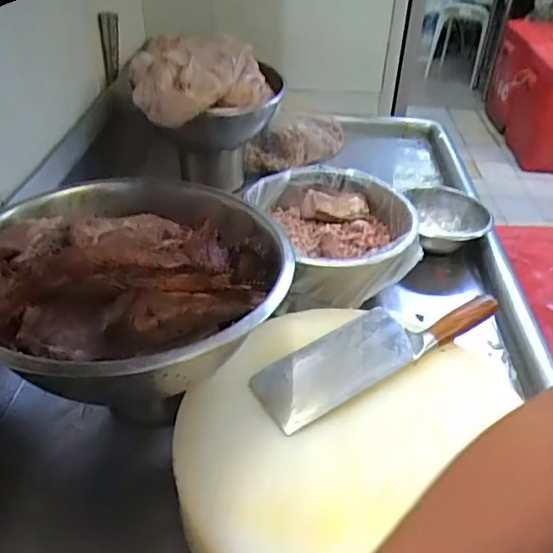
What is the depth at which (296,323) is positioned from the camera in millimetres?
660

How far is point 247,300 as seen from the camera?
0.560m

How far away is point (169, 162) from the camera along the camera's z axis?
3.542ft

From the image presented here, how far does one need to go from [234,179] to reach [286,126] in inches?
5.71

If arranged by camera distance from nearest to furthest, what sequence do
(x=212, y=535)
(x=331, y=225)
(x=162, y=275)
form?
(x=212, y=535) → (x=162, y=275) → (x=331, y=225)

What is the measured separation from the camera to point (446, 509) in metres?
0.296

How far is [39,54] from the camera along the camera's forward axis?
0.939 metres

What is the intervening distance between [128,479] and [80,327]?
0.221 m

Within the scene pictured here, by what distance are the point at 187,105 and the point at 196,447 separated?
542mm

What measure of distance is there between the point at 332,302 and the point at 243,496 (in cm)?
30.8

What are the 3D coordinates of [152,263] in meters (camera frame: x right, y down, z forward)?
(-0.117, -0.012, 0.509)

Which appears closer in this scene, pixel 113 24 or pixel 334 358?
pixel 334 358

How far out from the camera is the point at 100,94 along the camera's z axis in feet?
3.284

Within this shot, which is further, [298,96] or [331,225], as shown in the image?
[298,96]

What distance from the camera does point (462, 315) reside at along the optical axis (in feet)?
2.090

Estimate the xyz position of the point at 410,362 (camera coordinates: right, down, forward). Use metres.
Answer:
(0.150, 0.096, 0.610)

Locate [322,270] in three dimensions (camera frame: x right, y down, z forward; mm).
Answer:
(58, -8, 685)

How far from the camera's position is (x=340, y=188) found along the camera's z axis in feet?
2.884

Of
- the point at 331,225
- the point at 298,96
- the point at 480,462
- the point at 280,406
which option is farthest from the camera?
the point at 298,96

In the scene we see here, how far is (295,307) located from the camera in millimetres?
741

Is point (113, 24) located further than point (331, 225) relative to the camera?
Yes

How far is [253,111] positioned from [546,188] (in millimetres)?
2166

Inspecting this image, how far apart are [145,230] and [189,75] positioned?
15.14 inches
